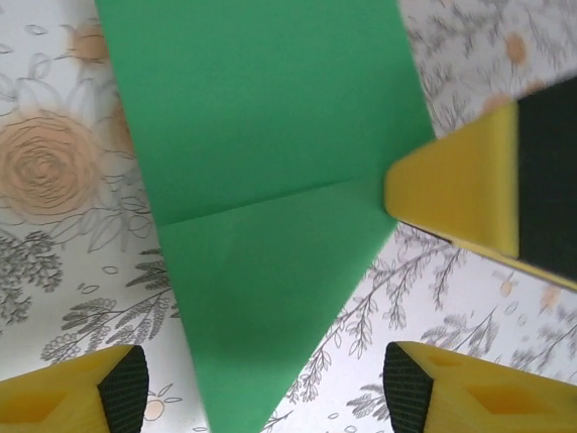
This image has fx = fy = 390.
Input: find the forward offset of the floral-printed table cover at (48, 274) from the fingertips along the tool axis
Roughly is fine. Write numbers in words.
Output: Two inches.
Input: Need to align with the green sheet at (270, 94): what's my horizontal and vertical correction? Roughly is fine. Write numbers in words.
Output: Zero inches to the right, then two inches up.
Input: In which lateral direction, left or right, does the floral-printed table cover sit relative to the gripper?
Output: Left.
